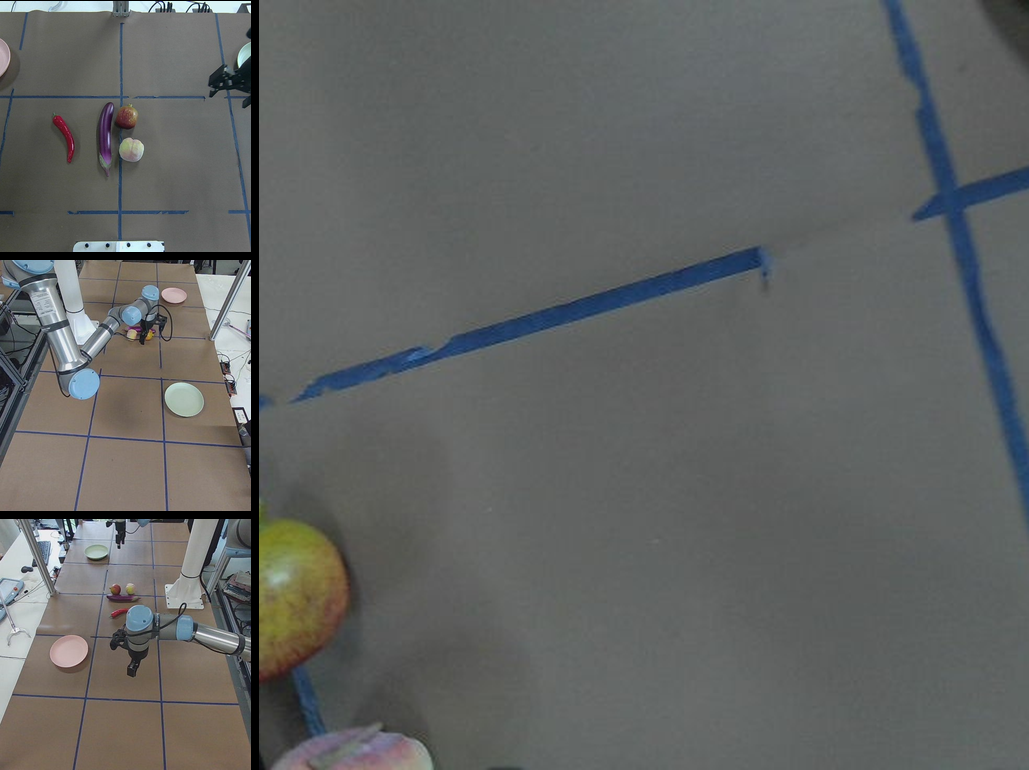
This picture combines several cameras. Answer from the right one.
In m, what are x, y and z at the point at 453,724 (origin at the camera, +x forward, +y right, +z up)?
(0.407, -0.102, -0.183)

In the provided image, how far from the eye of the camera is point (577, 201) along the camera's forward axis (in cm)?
37.6

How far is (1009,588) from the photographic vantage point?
34.5 cm

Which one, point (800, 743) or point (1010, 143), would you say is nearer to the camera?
point (1010, 143)

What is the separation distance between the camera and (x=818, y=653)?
36.5 cm

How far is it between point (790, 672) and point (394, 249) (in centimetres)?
29.8

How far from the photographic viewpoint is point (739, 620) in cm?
37.2

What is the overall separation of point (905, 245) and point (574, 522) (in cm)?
21.5

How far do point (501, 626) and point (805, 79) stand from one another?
0.32 metres

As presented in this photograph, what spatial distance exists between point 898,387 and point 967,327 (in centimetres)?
4.2

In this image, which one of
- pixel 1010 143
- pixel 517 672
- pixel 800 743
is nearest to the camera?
pixel 1010 143

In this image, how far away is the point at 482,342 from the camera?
391mm

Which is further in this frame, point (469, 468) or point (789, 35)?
point (469, 468)

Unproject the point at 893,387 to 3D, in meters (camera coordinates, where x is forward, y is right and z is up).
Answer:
(0.351, 0.120, -0.001)

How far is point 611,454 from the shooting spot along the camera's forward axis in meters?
0.38

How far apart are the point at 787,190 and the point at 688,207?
49mm

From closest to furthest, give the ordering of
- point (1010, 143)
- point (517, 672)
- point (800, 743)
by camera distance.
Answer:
point (1010, 143) → point (800, 743) → point (517, 672)

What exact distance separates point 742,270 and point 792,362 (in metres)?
0.05

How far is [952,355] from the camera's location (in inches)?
13.57

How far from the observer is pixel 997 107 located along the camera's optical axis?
0.33 m

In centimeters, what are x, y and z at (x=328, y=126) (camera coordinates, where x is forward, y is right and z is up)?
(40.0, -16.6, 13.7)

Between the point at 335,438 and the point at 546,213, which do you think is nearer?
the point at 546,213

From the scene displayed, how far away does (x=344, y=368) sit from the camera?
16.04 inches
